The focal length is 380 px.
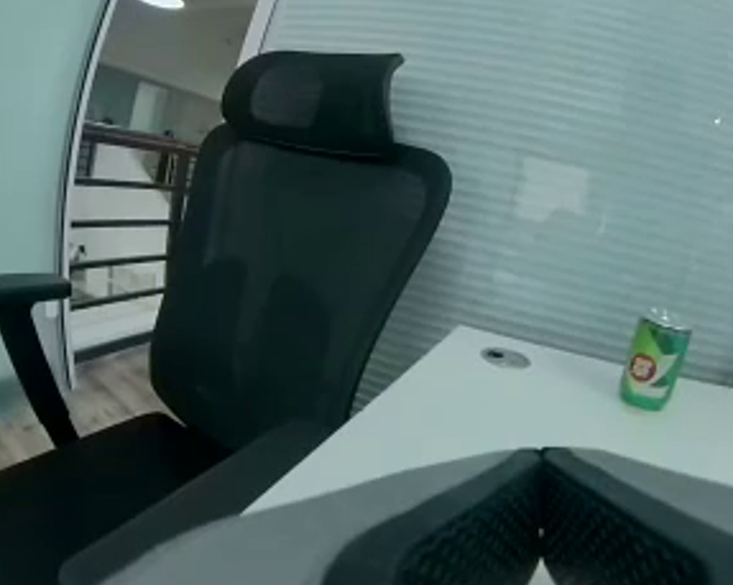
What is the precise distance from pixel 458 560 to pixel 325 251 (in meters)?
0.548

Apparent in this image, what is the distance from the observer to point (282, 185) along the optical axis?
659 mm

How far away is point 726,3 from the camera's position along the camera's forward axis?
35.0cm

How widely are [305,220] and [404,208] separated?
0.165m

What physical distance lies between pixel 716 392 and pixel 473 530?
57.1 cm

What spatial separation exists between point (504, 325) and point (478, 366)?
20.0cm

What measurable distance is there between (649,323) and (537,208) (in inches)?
11.80

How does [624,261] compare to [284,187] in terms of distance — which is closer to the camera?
[624,261]

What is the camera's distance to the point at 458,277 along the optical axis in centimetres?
66.4

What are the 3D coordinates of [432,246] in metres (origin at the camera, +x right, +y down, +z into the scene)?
(0.113, -0.081, 0.681)

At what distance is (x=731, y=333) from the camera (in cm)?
43.3

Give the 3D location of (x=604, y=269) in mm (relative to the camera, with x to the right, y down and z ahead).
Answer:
(372, -35, 535)

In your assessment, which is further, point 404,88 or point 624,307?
point 404,88

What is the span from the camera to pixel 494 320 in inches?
25.28

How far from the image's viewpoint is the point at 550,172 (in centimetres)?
55.9

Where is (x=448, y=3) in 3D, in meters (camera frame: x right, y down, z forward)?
(0.105, -0.529, 0.606)

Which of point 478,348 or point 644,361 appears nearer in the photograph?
point 644,361

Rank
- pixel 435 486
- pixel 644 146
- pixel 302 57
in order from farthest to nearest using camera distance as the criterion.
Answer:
pixel 302 57, pixel 644 146, pixel 435 486

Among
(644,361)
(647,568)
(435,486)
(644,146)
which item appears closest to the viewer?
(647,568)

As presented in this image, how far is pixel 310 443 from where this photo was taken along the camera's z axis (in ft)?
1.162

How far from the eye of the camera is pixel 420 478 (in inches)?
3.68

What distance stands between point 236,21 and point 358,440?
292.5cm

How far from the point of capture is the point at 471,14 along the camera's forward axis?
1.927 ft
